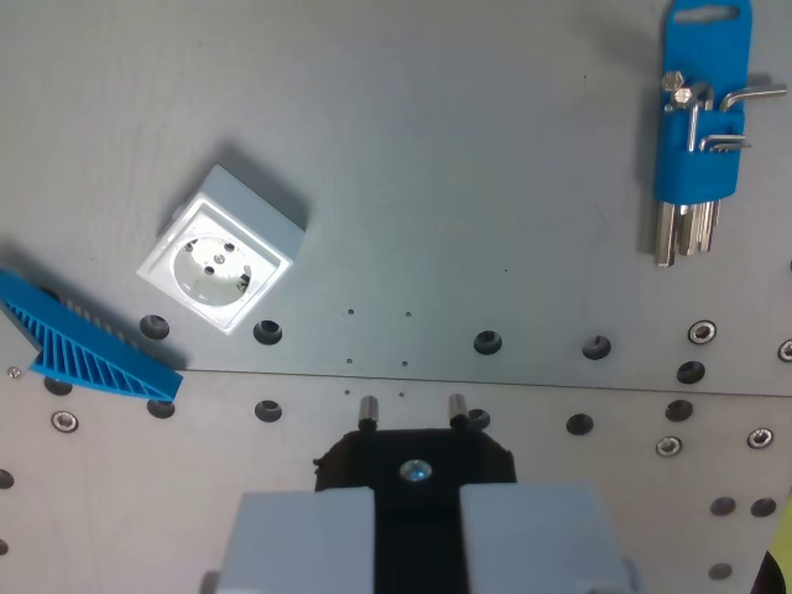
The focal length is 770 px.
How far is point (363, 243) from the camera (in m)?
0.446
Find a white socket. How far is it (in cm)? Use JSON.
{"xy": [215, 262], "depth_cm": 41.6}
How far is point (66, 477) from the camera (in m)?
0.521
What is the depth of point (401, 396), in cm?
49.4
